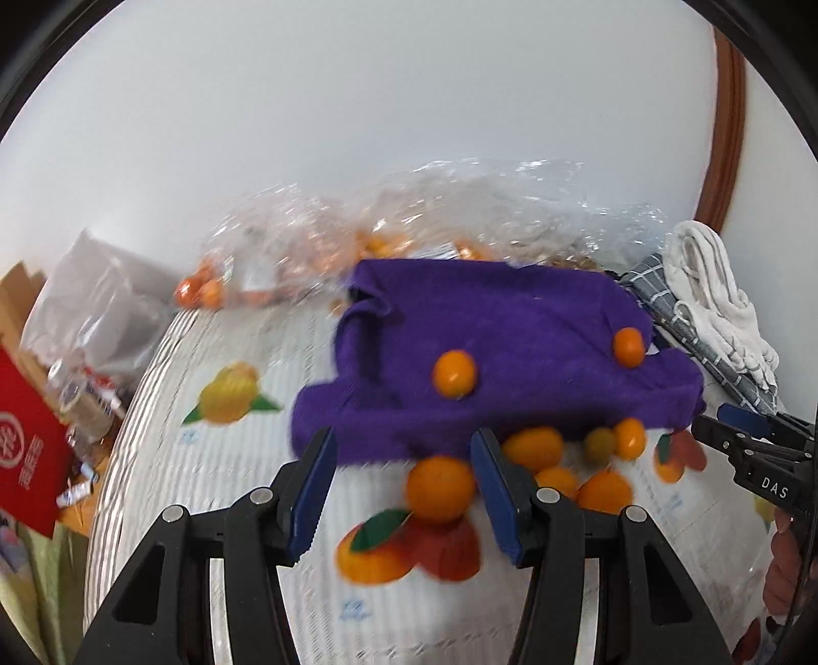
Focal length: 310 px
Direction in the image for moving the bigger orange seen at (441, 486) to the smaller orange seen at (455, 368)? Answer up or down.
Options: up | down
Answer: up
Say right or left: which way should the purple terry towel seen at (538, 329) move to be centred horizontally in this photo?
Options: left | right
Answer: left
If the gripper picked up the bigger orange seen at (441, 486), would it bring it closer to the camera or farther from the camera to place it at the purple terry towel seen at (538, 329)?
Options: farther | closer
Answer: farther
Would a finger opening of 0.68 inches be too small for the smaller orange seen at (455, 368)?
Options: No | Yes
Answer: Yes
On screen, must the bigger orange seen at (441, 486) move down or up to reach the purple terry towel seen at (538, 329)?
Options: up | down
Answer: up
